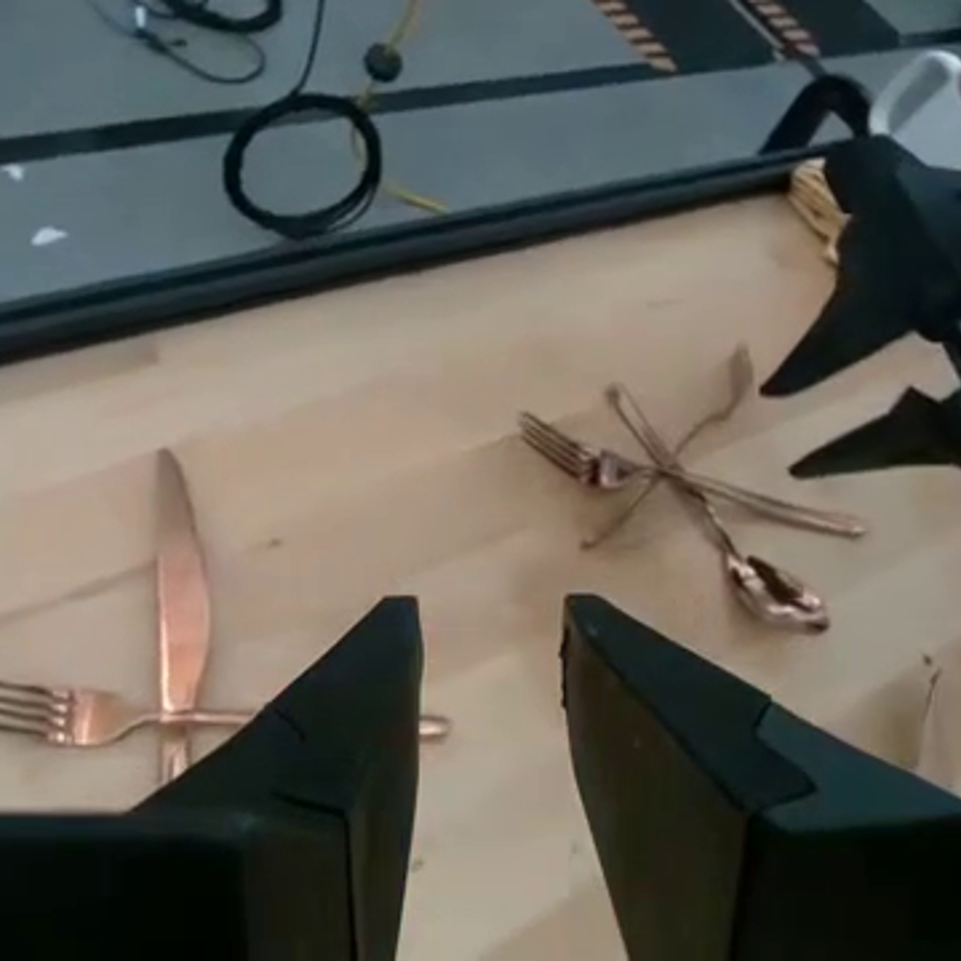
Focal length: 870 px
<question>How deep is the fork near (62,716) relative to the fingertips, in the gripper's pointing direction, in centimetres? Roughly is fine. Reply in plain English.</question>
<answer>The approach-axis offset between the TCP and the fork near (62,716) is 17 centimetres.</answer>
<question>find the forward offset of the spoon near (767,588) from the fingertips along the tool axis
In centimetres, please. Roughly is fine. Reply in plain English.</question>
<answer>For the fingertips to be even with the spoon near (767,588), the arm must advance 28 centimetres.</answer>
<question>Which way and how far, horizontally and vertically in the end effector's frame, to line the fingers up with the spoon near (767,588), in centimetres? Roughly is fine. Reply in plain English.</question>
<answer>The in-plane displacement from the gripper axis to the spoon near (767,588) amounts to 16 centimetres right and 13 centimetres down.</answer>
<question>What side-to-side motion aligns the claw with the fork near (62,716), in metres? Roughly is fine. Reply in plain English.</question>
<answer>With respect to the gripper tips, the lateral displacement of the fork near (62,716) is 0.13 metres left.</answer>
